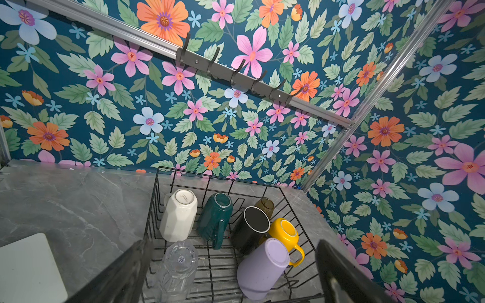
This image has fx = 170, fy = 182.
Prompt: To get closer to the yellow mug seen at (282, 231), which way should the gripper slide sideways in the camera's view, left or right? Format: JSON
Response: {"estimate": "right"}

Prompt: If someone said the camera shows the yellow mug seen at (282, 231) on the gripper's right, would you agree or disagree? Format: JSON
Response: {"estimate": "agree"}

